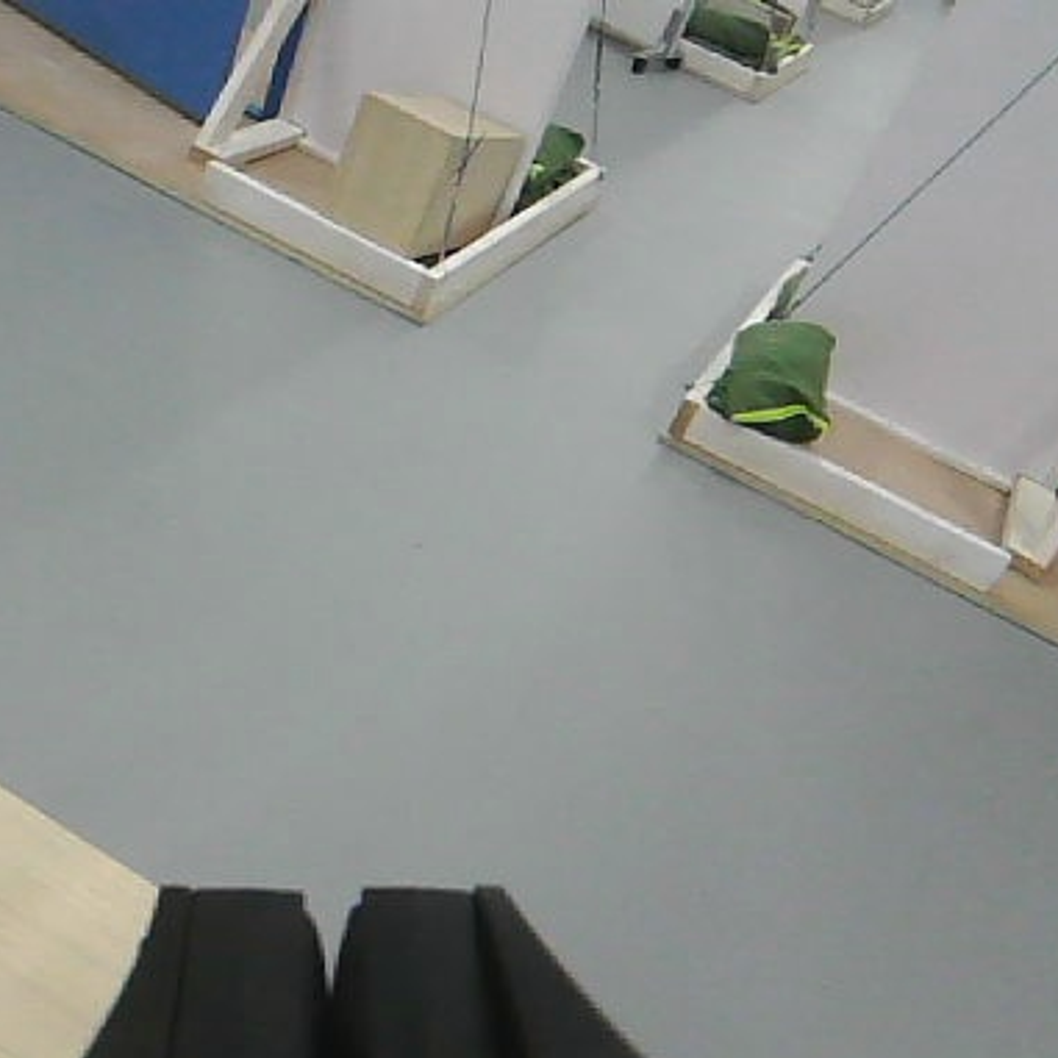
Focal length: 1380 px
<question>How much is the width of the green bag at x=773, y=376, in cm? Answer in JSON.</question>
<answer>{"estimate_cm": 20.2}</answer>
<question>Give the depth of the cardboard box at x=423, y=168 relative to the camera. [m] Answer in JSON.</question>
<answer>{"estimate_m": 2.556}</answer>
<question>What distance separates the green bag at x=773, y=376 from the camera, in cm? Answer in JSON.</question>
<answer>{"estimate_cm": 248.1}</answer>
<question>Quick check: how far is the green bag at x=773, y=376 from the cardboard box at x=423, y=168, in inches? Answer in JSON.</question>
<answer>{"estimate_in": 29.2}</answer>
